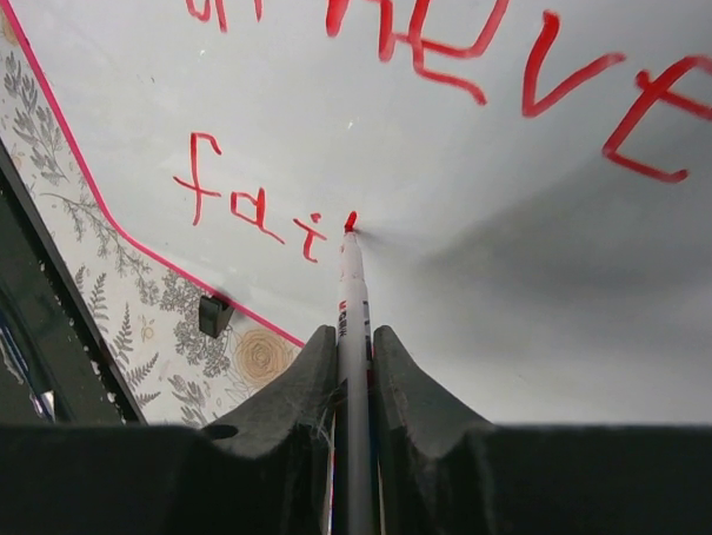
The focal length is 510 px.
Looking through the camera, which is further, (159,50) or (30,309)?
(30,309)

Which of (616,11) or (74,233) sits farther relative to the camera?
(74,233)

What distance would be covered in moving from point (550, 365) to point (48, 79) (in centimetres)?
25.5

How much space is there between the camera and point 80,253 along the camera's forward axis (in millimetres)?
377

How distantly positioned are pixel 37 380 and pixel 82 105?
254 millimetres

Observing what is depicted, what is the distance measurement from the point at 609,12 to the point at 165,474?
0.369 ft

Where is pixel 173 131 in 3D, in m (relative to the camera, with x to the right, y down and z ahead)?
(-0.077, -0.057, 0.214)

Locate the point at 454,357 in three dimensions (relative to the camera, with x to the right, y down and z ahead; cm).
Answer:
(4.2, 3.9, 21.9)

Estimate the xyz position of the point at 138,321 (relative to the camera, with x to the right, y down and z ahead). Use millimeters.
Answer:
(-156, 38, 364)

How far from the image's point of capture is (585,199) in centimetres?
13.2

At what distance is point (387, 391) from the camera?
0.094 metres

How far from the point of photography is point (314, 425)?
0.080 m

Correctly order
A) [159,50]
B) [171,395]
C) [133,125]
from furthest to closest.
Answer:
[171,395] → [133,125] → [159,50]

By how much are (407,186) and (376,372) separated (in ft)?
0.232

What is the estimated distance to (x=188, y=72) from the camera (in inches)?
7.24

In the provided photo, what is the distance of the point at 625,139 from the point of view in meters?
0.115

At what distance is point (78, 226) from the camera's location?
377mm

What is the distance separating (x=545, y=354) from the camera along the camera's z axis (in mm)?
184

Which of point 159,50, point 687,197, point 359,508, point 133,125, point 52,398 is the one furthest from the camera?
point 52,398

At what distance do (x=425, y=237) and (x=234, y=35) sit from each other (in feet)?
0.292

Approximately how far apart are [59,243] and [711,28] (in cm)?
40.9

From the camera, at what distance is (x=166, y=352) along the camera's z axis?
1.175ft

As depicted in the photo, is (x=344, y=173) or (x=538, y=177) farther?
(x=344, y=173)
